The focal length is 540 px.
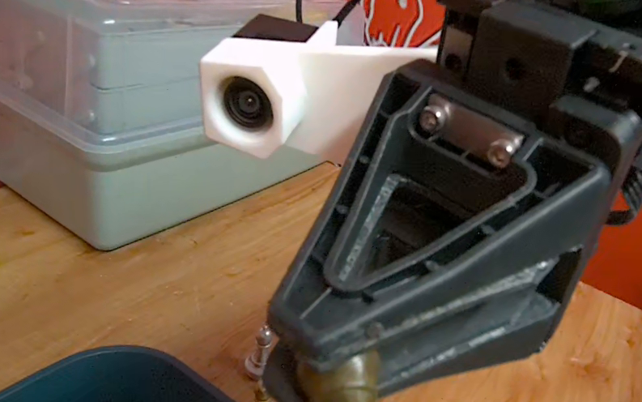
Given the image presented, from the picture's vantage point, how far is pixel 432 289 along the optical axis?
0.118m

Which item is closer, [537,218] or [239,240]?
[537,218]

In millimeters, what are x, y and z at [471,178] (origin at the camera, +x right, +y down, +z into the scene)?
(41, -6, 143)

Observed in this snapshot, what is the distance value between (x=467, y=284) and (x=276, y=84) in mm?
95

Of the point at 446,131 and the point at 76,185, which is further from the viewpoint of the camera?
the point at 76,185

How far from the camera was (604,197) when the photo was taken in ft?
0.434

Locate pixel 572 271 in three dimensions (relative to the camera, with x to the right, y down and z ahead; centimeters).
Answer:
(7.2, 1.9, 14.9)

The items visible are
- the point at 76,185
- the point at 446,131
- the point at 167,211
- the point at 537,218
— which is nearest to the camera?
the point at 537,218

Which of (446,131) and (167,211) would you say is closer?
(446,131)

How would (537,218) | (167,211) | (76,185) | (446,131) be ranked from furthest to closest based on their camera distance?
(167,211)
(76,185)
(446,131)
(537,218)

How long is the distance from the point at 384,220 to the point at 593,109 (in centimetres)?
6.1

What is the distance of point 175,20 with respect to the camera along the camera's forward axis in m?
0.510

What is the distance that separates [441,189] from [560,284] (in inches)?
1.72

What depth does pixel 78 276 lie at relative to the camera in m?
0.505

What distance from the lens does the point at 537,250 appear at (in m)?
0.129

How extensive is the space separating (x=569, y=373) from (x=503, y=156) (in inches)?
17.02

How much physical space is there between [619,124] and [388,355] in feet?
0.259

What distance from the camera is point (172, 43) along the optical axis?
1.680ft

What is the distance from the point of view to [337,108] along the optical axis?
19.1cm

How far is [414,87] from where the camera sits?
158 mm

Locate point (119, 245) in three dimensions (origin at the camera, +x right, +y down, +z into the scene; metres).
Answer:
(-0.191, 0.041, 0.547)

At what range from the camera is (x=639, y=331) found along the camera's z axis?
1.867 ft

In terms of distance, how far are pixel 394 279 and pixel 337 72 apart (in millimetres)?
87
